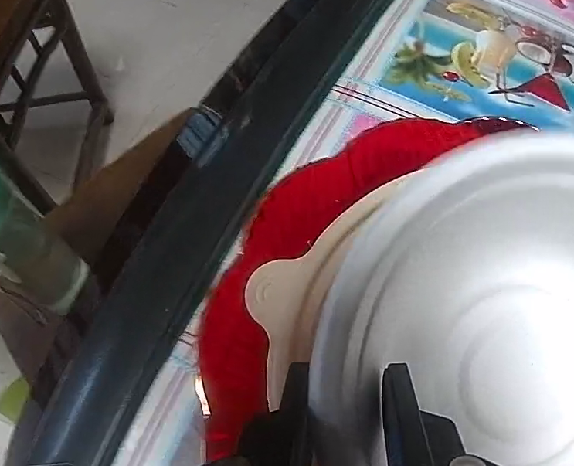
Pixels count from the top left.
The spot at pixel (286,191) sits 16.0 cm from the camera.
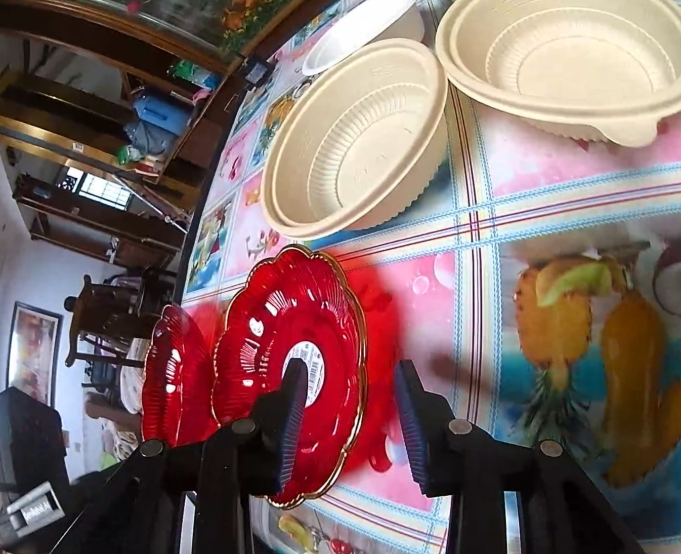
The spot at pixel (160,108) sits 130.7 cm from the camera.
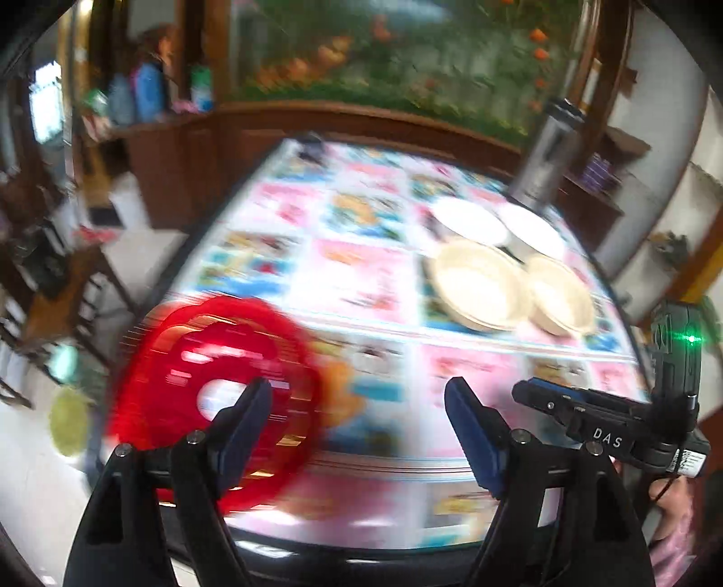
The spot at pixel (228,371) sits 23.8 cm from the camera.
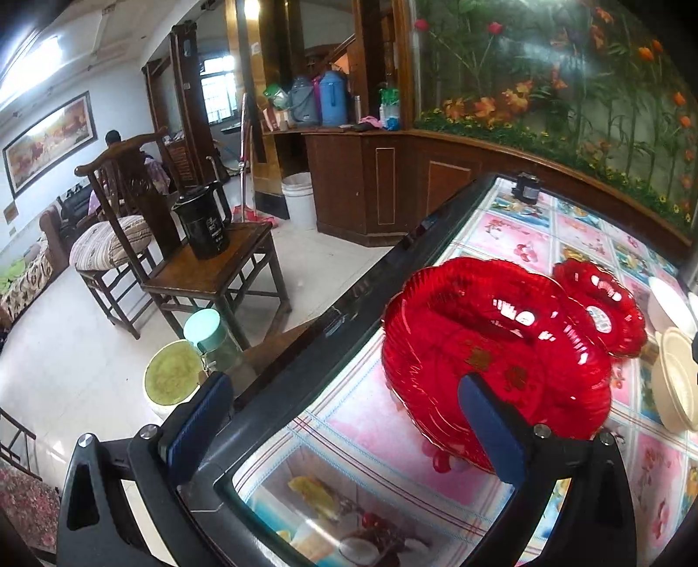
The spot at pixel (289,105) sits 134.9 cm from the camera.
